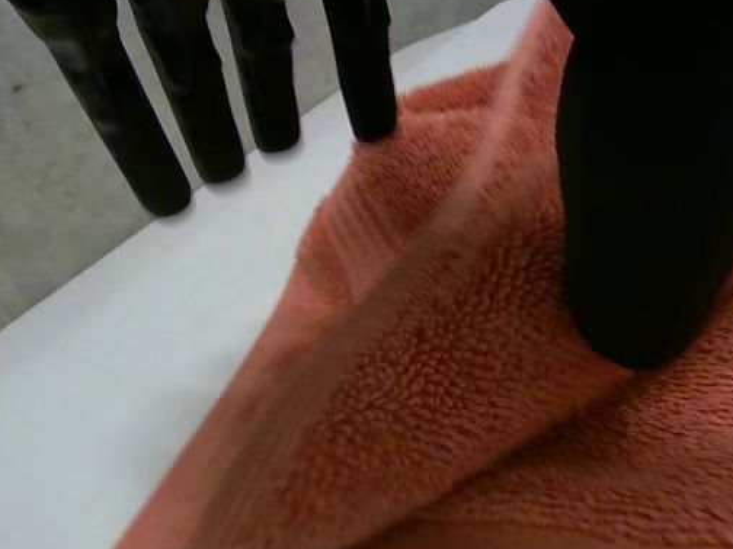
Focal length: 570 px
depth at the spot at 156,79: 60.5 centimeters.
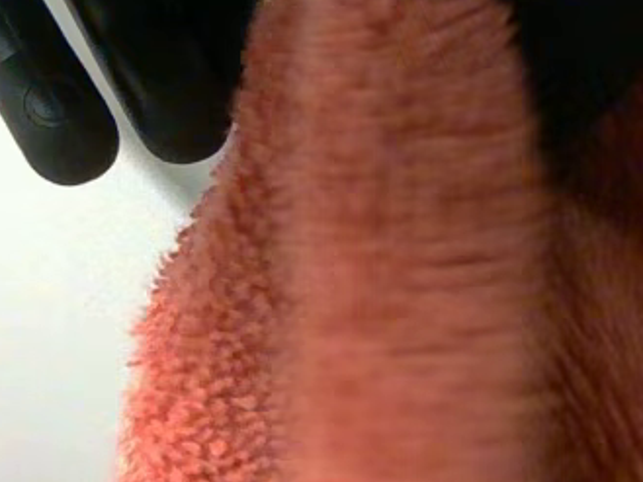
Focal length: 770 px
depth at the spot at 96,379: 44.2 centimeters.
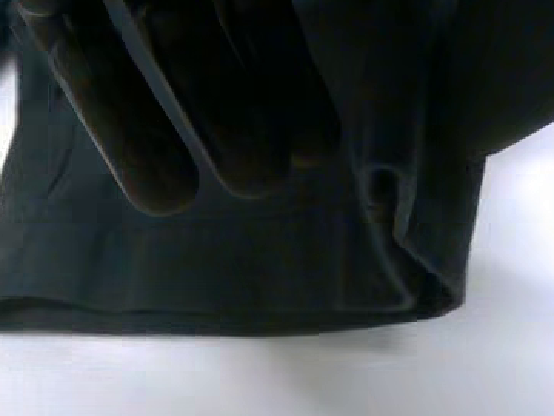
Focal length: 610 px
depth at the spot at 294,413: 27.9 centimeters.
